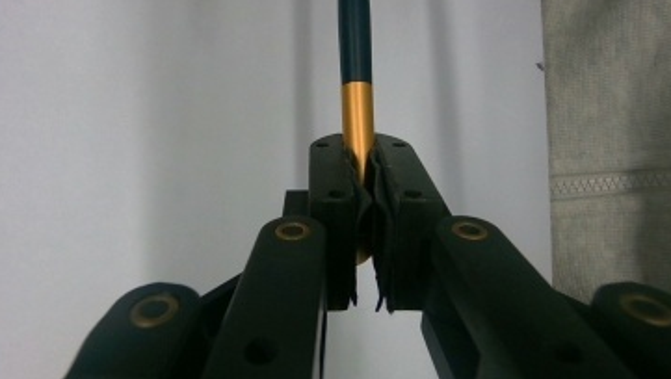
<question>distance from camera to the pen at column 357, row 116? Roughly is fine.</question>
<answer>10 cm</answer>
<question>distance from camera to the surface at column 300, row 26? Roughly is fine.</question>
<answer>17 cm</answer>
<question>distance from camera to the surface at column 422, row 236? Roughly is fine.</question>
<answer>8 cm</answer>
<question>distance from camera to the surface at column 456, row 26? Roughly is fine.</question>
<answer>17 cm</answer>
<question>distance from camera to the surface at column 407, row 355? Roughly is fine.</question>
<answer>17 cm</answer>
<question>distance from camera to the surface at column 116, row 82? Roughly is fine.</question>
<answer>18 cm</answer>
